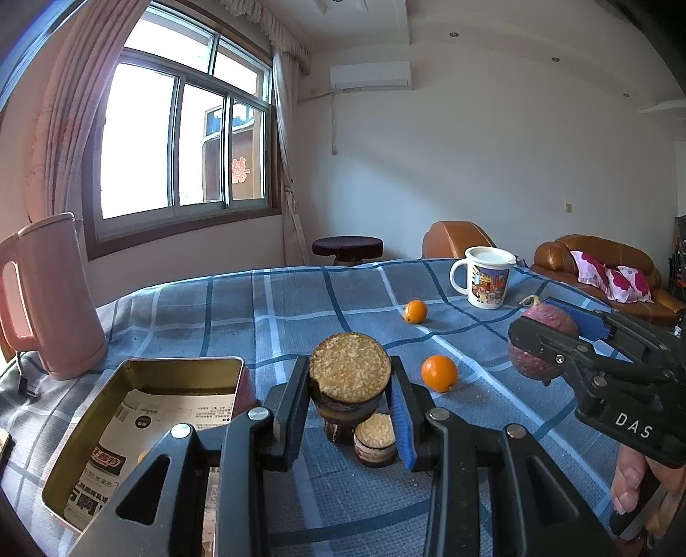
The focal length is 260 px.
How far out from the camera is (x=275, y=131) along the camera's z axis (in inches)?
81.12

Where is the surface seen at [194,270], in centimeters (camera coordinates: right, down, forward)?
(-89.1, -14.7, 137.5)

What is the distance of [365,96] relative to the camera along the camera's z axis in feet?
6.798

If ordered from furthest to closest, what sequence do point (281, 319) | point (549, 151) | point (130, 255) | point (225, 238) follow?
1. point (549, 151)
2. point (225, 238)
3. point (130, 255)
4. point (281, 319)

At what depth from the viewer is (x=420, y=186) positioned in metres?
2.302

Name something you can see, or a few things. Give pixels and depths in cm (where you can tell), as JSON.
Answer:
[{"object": "bigger orange", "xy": [438, 373], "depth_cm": 23.8}, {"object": "round crumb-topped cake", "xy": [350, 372], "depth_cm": 10.3}, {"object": "open tin box", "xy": [142, 411], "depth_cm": 18.9}, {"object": "smaller orange", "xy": [415, 311], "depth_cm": 38.4}, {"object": "printed mug", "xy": [487, 277], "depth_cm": 40.9}, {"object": "pink kettle", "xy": [52, 296]}]

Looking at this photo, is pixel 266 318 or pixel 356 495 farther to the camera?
pixel 266 318

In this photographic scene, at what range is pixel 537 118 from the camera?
1686 millimetres

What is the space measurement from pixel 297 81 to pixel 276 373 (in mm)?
2901

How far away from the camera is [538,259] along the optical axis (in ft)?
6.619

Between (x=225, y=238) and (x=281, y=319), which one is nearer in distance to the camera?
(x=281, y=319)

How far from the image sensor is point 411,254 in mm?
2562

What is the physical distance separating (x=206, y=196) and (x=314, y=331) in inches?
65.48

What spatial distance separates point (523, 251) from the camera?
2.228 metres

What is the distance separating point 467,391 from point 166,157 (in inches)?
66.65

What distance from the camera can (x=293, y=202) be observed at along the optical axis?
2.383m

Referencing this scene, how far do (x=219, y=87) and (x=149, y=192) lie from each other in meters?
0.943

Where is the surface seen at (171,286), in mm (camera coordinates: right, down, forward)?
(-311, -15, 398)
